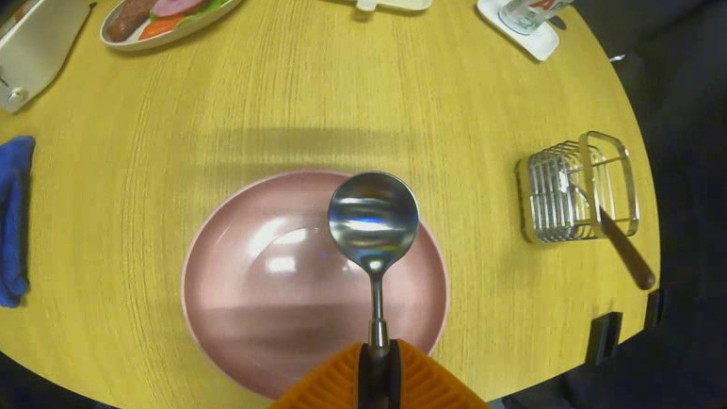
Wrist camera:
delta depth pixel (605,40) vs pixel (570,259) (cm)? Answer in JSON.

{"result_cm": 25.2}

delta depth pixel (261,90) vs pixel (209,380) (cm)? Answer in JSON.

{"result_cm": 6.7}

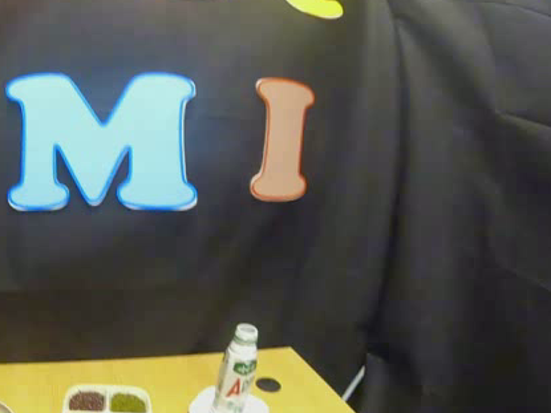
delta depth pixel (364,158) vs pixel (130,278) (cm)? Answer in JSON.

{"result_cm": 24.5}

delta depth pixel (190,259) vs pixel (68,86) (cm)? Answer in JSON.

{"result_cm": 18.1}

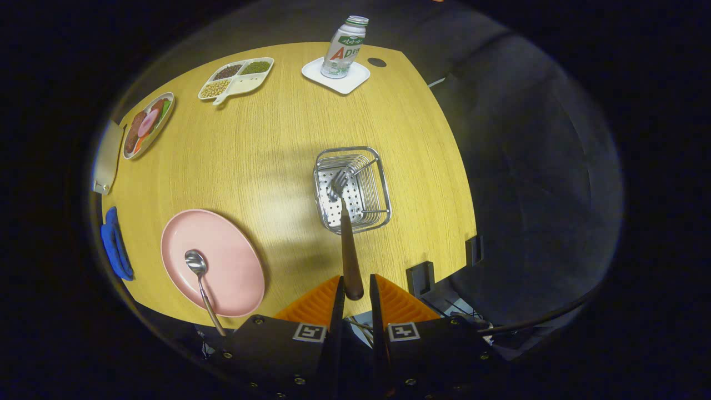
delta depth pixel (328,108) vs pixel (277,311) (cm)? Answer in JSON.

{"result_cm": 6.5}

